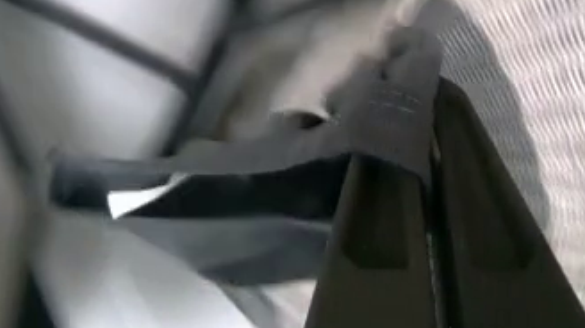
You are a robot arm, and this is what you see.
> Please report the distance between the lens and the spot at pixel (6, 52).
67.5 cm
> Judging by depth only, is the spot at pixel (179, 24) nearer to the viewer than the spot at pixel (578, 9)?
No
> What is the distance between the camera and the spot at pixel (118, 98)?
72.2 cm
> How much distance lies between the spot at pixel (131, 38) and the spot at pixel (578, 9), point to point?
51.1 cm
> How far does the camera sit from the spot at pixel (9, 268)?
48.6 cm
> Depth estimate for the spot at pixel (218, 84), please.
73.5 cm
